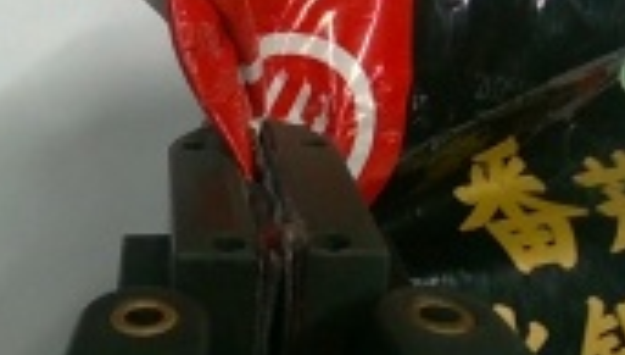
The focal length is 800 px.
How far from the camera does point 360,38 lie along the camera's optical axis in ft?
0.384

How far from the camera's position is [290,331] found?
0.266 ft

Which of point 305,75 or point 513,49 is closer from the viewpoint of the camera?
point 305,75

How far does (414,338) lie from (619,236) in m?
0.066

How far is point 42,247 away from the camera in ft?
0.544

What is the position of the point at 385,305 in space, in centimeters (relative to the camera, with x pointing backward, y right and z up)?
(-7.8, 0.7, -1.2)

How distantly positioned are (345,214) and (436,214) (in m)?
0.040

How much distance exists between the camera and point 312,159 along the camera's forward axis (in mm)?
99

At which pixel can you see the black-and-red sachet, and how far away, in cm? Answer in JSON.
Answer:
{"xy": [568, 221], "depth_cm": 12.6}

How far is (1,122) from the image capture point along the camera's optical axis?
178mm

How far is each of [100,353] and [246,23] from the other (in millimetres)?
54

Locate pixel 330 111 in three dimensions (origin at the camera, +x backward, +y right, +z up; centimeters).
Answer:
(-11.5, 0.2, 0.9)

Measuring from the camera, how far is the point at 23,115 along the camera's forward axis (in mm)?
181

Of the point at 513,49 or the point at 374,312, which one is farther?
the point at 513,49

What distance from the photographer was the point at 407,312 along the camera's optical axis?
0.254ft

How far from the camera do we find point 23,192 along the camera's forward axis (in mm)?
171

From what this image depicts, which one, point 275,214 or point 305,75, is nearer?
point 275,214

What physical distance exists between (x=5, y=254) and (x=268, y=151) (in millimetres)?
89
